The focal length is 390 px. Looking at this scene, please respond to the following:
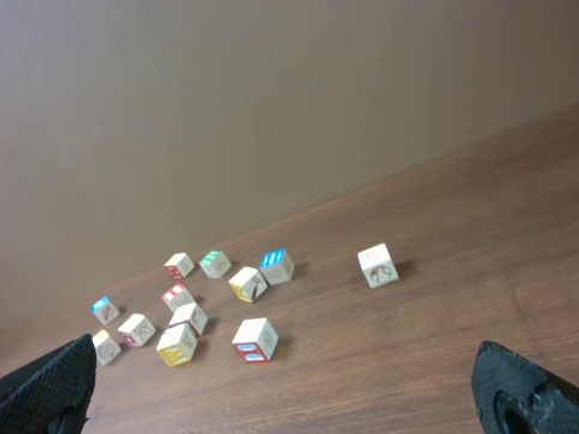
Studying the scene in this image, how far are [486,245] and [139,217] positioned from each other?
0.55 metres

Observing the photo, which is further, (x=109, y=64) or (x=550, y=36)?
(x=109, y=64)

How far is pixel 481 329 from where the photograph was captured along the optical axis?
300 mm

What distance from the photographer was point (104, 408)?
431 millimetres

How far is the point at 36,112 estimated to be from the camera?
0.62m

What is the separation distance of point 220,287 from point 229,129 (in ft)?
0.79

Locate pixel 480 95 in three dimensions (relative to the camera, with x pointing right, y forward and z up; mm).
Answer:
(268, 548, 170)

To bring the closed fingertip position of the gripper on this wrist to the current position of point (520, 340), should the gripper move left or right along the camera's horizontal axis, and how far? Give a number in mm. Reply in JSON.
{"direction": "right", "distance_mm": 165}

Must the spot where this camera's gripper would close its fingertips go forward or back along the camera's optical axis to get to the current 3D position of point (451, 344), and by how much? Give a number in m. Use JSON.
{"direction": "forward", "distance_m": 0.205}

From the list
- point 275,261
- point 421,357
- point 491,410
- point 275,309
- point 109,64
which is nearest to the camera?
point 491,410

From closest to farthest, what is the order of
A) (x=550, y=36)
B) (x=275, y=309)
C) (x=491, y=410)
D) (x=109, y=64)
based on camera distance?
(x=491, y=410) < (x=275, y=309) < (x=550, y=36) < (x=109, y=64)

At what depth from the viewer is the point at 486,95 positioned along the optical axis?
547 millimetres

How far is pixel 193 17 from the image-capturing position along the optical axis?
53.6 centimetres

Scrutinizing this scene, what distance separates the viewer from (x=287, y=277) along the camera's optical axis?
1.583 feet

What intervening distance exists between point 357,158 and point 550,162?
251 mm

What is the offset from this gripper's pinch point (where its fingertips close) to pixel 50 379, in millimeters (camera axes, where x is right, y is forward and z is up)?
(-46, -19, 3)

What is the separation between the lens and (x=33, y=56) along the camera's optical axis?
1.893 ft

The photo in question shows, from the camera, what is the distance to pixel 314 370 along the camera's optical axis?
341 millimetres

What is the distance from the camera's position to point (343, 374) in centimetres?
32.4

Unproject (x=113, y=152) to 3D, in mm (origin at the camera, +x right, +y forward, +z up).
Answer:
(-288, 636, 106)

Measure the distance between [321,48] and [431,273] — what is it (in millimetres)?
341

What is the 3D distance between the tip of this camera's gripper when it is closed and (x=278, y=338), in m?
0.32

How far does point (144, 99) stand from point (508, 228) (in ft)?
1.71

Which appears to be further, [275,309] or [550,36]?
[550,36]

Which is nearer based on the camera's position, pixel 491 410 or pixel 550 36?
pixel 491 410

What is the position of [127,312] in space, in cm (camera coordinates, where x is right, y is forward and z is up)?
(-25.8, 61.7, -15.2)

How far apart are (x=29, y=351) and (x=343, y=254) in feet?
1.91
